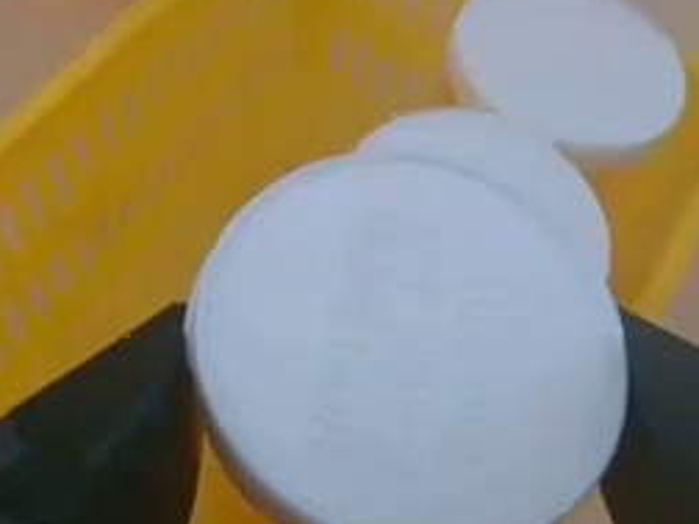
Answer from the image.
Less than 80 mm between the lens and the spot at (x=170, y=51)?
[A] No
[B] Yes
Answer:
A
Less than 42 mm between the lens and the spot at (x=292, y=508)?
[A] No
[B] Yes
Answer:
A
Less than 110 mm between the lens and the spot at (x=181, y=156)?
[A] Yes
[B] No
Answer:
B
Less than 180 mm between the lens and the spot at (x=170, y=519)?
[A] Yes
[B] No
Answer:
A
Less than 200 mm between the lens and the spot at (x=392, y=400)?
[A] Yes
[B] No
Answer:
A
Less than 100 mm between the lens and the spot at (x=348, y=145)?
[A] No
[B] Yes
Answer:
A
